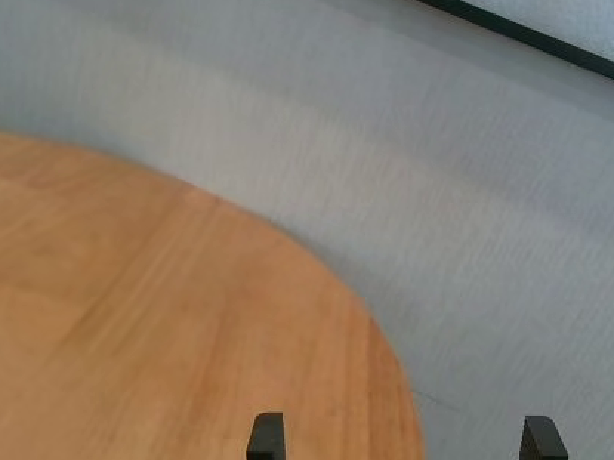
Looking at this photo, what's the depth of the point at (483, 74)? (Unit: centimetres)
48.6 cm.
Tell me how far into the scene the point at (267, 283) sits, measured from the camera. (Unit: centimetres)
49.2 cm.
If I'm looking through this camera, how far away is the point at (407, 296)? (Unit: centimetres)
57.7 cm.
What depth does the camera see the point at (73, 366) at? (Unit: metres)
0.350 m.
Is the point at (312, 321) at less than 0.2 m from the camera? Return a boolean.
False
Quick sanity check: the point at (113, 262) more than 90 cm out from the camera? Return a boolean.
False
